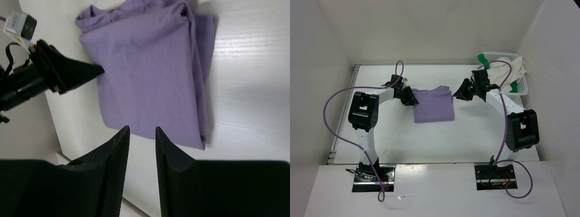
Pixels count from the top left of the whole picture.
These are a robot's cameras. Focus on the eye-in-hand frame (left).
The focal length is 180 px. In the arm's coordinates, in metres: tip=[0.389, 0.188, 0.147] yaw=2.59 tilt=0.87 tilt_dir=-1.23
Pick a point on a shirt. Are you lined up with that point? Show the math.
Shirt: pixel (149, 77)
Spot straight below the gripper: (211, 96)
Error right in the picture ≈ -0.091 m
Error up in the picture ≈ 0.017 m
Picture right, in the arm's axes = (cos(yaw), sin(yaw)) = (cos(2.59), sin(2.59)) = (-0.852, 0.524)
Picture up, in the arm's axes = (-sin(yaw), cos(yaw)) = (-0.524, -0.852)
Move = error right · picture right + error up · picture up = -0.091 · (-0.852, 0.524) + 0.017 · (-0.524, -0.852) = (0.069, -0.062) m
Goal = tip + move = (0.389, 0.188) + (0.069, -0.062) = (0.458, 0.126) m
Distance to move = √(0.069² + (-0.062)²) = 0.093 m
Lined up (within 0.02 m)? 0.093 ≥ 0.02, so no
